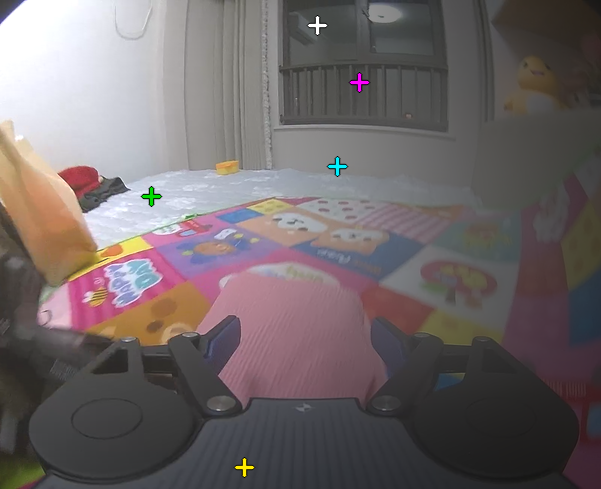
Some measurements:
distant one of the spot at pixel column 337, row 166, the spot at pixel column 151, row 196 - the spot at pixel column 337, row 166
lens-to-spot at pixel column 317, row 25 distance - 1.77 metres
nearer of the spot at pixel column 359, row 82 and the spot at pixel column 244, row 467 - the spot at pixel column 244, row 467
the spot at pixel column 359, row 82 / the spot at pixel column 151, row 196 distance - 1.79 metres
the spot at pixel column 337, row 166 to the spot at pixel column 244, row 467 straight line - 2.24 metres
